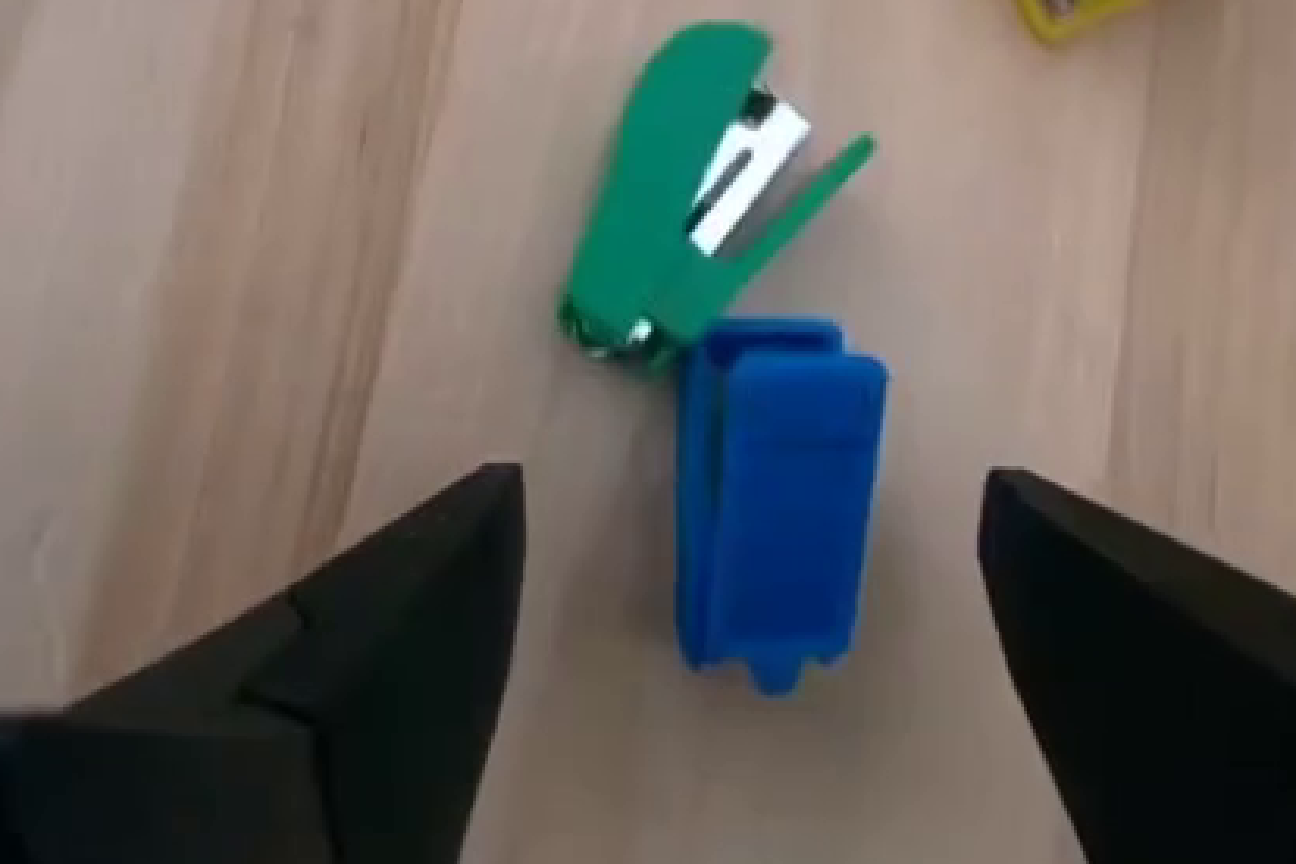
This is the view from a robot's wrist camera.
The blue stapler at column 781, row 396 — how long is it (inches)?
I'd guess 1.6 inches.
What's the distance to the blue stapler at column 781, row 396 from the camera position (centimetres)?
Approximately 10.3 centimetres.
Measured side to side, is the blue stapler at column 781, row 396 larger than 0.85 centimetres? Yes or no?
Yes
